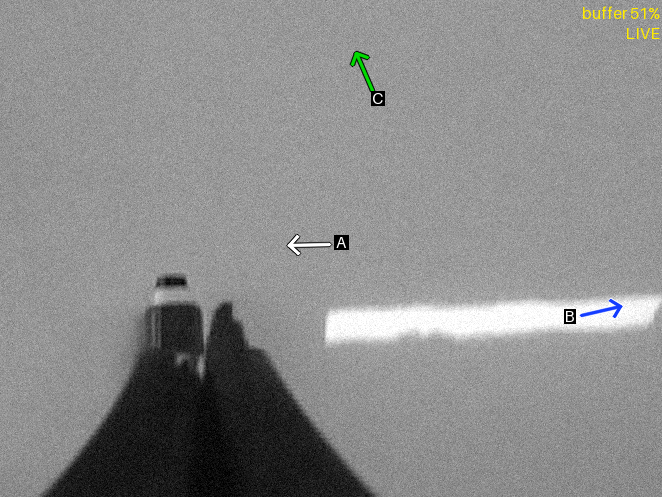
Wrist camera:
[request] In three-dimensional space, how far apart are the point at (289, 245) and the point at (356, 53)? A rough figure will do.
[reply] Approx. 93 millimeters
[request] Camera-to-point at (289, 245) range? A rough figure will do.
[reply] Approx. 431 millimeters
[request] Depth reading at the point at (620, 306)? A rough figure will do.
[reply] Approx. 434 millimeters
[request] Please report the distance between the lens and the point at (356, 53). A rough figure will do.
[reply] Approx. 447 millimeters
